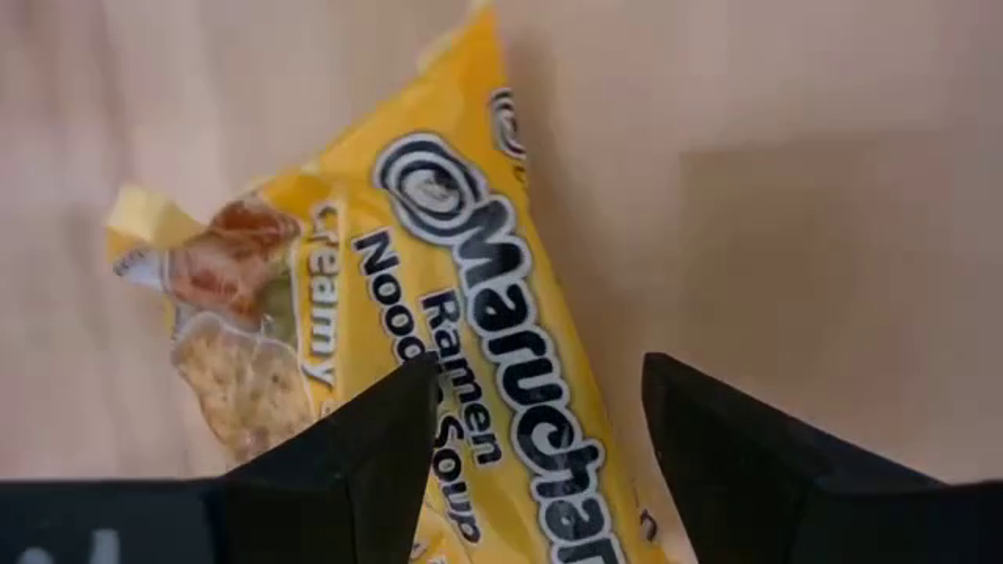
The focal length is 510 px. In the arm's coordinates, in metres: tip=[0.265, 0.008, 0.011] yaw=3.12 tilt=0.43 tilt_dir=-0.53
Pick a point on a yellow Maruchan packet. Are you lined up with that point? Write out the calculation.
Yellow Maruchan packet: pixel (455, 314)
Where the gripper would land: (548, 370)
Offset right in the image ≈ -0.016 m
Offset up in the image ≈ 0.013 m
Image right, in the arm's axes = (cos(yaw), sin(yaw)) = (cos(3.12), sin(3.12)) = (-1.000, 0.022)
Image up, in the arm's axes = (-sin(yaw), cos(yaw)) = (-0.022, -1.000)
Move = offset right × image right + offset up × image up = -0.016 × (-1.000, 0.022) + 0.013 × (-0.022, -1.000) = (0.016, -0.013) m
Target = tip + move = (0.265, 0.008) + (0.016, -0.013) = (0.281, -0.005) m
Distance to move = √(0.016² + (-0.013)²) = 0.021 m
Lined up (within 0.02 m)? 0.021 ≥ 0.02, so no
